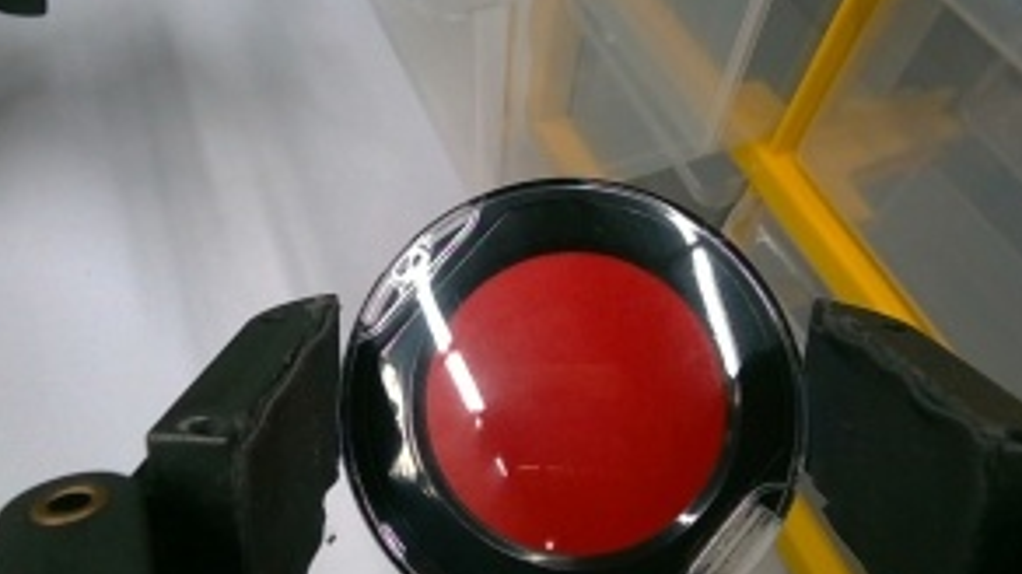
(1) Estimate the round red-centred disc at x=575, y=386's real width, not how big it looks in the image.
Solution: Probably around 3.4 cm.
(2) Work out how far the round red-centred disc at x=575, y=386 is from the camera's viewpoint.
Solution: 8.6 cm, roughly.
